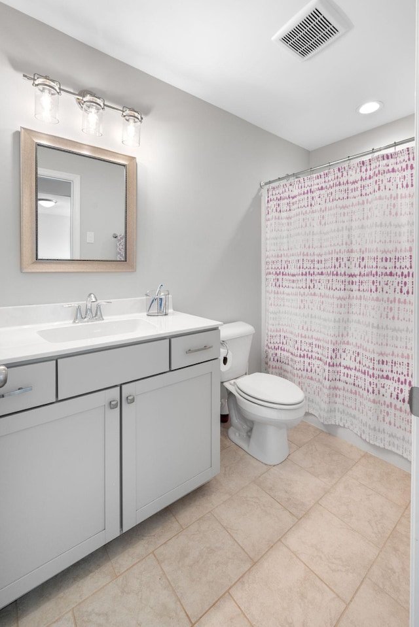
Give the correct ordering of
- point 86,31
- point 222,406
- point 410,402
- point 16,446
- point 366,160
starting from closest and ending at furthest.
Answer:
point 410,402 → point 16,446 → point 86,31 → point 366,160 → point 222,406

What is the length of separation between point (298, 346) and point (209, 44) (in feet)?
6.34

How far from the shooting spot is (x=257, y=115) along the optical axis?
220cm

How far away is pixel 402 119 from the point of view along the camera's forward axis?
7.23 feet

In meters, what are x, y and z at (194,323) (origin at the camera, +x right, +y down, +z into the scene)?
(-0.08, 0.05, 1.51)

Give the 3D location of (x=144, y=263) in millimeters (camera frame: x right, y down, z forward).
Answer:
(-398, -304, 1810)

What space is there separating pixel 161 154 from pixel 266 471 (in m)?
2.03

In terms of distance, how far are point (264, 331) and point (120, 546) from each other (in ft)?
5.75

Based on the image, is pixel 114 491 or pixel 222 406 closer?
pixel 114 491

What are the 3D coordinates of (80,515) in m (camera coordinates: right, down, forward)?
(-0.48, 0.76, 1.11)

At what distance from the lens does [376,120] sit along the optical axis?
2273 mm

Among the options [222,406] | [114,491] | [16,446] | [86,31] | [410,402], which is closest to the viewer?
[410,402]

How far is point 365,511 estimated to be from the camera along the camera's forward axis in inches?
58.4

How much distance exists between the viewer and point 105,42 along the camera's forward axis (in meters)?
1.52

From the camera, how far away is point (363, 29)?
1.44m

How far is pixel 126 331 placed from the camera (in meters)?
1.59

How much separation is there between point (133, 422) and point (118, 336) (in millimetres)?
361

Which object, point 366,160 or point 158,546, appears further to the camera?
point 366,160

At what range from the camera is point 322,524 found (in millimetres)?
1410

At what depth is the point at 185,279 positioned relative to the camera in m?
2.01

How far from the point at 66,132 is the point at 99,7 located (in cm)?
54

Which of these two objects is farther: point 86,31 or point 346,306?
point 346,306

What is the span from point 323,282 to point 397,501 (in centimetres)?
132
